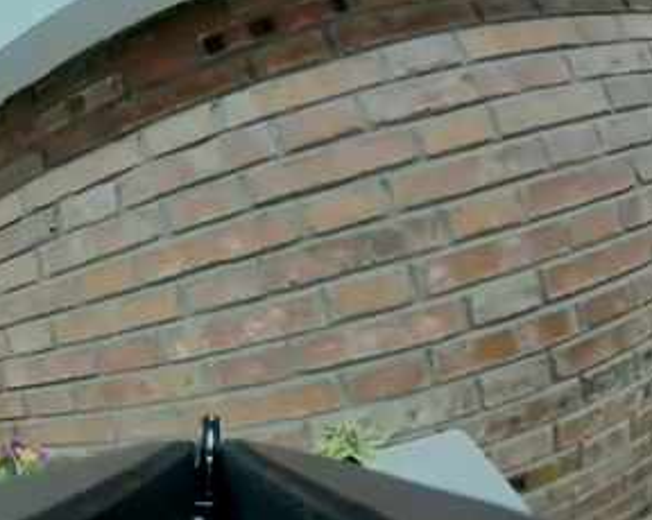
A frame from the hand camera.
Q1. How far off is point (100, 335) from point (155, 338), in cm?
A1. The distance is about 9.4 cm.

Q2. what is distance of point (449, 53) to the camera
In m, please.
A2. About 0.473 m from the camera.

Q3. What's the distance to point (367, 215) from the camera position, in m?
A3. 0.464 m, roughly.

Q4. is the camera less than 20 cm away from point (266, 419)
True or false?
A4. False

